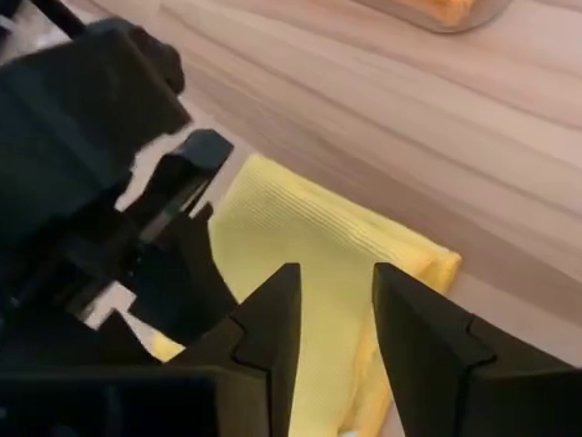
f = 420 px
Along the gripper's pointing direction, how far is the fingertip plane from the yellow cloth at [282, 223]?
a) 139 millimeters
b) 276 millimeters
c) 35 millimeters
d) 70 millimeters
a

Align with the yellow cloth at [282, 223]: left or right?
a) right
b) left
b

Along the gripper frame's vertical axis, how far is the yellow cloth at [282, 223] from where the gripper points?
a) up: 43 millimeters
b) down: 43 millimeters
b

